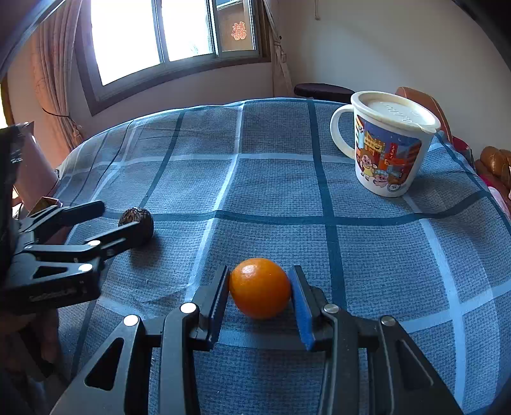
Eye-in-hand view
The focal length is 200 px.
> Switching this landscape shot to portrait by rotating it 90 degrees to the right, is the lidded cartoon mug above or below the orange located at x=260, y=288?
Below.
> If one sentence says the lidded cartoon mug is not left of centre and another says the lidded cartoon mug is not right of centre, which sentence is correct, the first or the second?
The first.
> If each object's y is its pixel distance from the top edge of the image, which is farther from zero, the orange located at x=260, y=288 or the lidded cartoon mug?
The orange.
